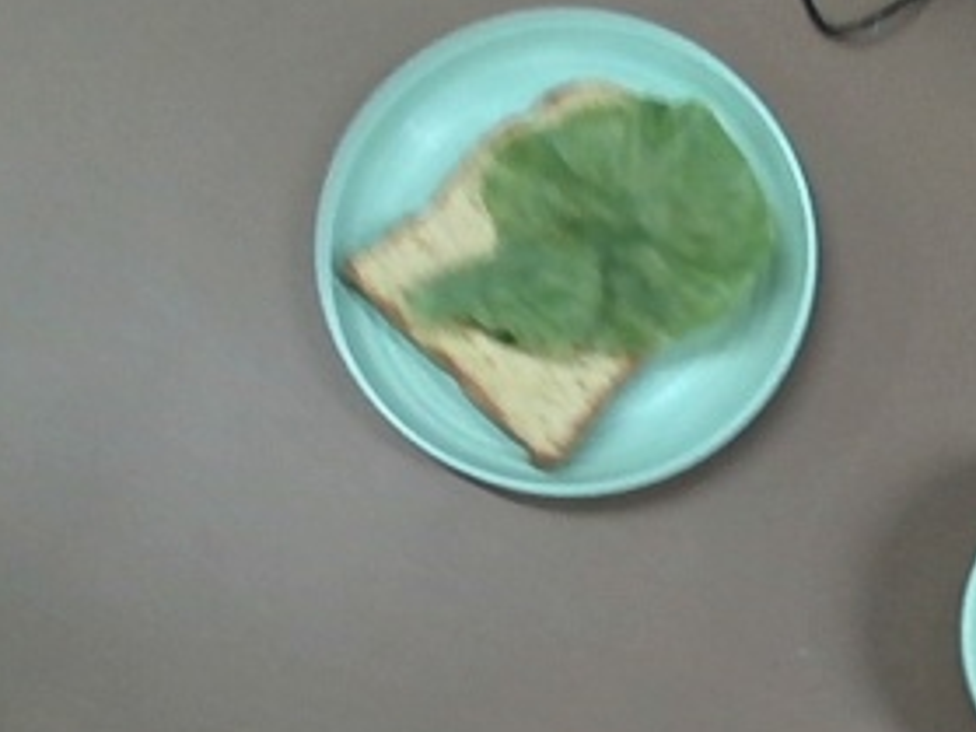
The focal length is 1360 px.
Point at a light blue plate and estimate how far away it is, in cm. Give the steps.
Pixel: (481, 75)
Edge pixels: (457, 32), (677, 474)
Span in the image = sqrt((677 - 457)**2 + (474 - 32)**2) = 494 px
True span ~ 20.6 cm
Distance from the camera = focal length * true span / span in the image = 1360 * 20.6 / 494 = 56.7 cm
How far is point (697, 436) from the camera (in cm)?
54.6
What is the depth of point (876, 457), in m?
0.56
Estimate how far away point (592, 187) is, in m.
0.54
